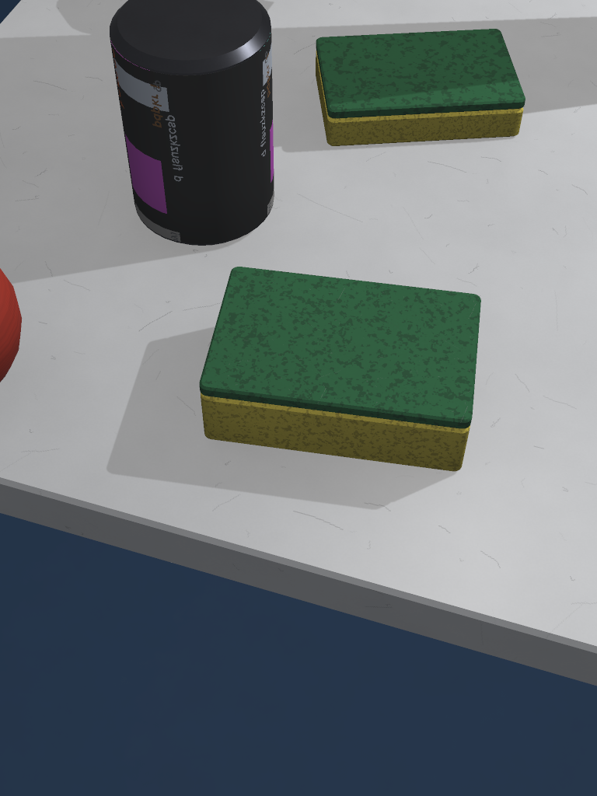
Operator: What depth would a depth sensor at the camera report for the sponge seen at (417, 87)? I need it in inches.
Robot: 23.7 inches
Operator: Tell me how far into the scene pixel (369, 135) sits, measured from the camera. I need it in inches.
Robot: 23.8 inches
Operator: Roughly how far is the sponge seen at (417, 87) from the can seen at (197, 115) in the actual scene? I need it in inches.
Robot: 6.5 inches
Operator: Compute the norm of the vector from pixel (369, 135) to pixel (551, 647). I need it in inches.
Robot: 12.1 inches
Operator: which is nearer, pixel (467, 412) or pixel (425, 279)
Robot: Pixel (467, 412)
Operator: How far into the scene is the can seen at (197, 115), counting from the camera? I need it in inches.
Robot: 19.3 inches
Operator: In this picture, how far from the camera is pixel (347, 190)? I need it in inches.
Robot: 23.1 inches
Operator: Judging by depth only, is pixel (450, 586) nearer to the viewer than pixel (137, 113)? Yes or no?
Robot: Yes
